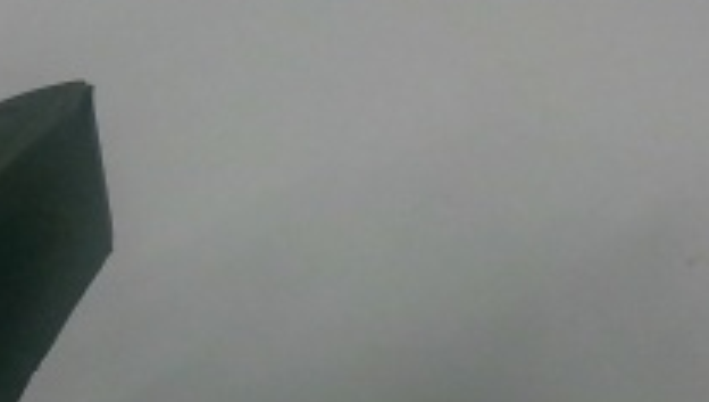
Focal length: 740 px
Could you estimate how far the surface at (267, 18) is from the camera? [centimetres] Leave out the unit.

20.0

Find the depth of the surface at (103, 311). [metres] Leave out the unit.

0.150

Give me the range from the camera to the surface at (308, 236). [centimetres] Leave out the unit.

15.6

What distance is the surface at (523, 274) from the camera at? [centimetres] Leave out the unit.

14.6

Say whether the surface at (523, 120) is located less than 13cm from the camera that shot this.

No.

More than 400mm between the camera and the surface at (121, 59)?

No.

